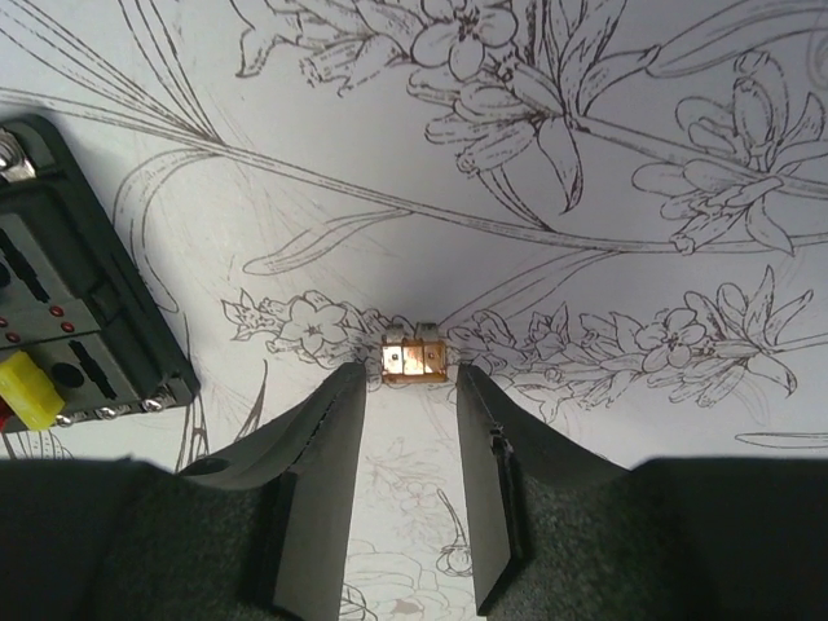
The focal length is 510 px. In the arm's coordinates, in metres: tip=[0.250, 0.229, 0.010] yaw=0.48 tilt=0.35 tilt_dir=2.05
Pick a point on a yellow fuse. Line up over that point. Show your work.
Yellow fuse: at (30, 393)
Going straight down, the gripper lands at: (398, 374)
Offset right in the image ≈ -0.088 m
Offset up in the image ≈ 0.012 m (measured parallel to the ground, though from here the point appears below the landing spot)
Image right, in the arm's axes = (cos(yaw), sin(yaw)) = (cos(0.48), sin(0.48)) = (0.887, 0.462)
Image up, in the arm's axes = (-sin(yaw), cos(yaw)) = (-0.462, 0.887)
Move = offset right * image right + offset up * image up = -0.088 * (0.887, 0.462) + 0.012 * (-0.462, 0.887) = (-0.084, -0.030) m
Goal = tip + move = (0.250, 0.229) + (-0.084, -0.030) = (0.166, 0.199) m
Length of the move = sqrt((-0.084)^2 + (-0.030)^2) = 0.089 m
Lined up before moving (within 0.02 m)? 0.089 >= 0.02, so no
